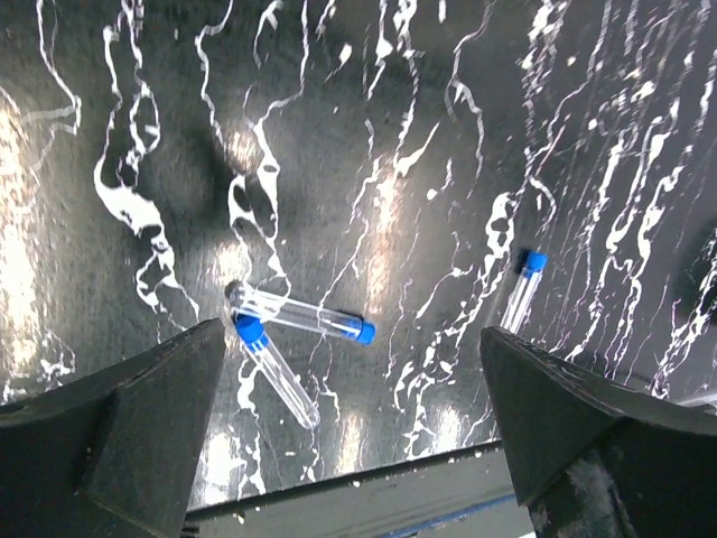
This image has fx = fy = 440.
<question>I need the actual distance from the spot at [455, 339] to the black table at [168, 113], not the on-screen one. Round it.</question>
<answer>22 cm</answer>
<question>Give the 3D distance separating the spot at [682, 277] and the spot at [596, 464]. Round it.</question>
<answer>43 cm</answer>
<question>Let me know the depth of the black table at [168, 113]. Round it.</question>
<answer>18 cm</answer>
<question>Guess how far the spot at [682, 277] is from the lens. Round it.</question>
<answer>42 cm</answer>
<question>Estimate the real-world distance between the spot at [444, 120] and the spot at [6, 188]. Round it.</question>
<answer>21 cm</answer>
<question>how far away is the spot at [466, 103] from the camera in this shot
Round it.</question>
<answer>25 cm</answer>
